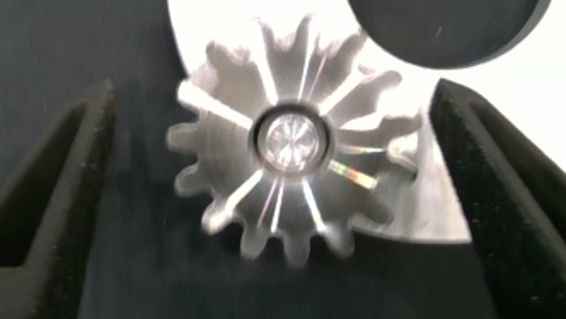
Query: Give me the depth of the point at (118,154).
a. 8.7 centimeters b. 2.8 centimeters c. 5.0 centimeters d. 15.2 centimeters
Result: d
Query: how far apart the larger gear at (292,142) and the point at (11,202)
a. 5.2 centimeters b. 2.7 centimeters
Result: a
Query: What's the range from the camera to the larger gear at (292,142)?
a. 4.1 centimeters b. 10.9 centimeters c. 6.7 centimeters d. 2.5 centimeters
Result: b
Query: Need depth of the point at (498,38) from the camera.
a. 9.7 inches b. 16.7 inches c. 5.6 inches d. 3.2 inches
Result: c
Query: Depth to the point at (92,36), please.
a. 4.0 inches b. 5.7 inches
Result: b
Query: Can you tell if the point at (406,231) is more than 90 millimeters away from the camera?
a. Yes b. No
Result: a
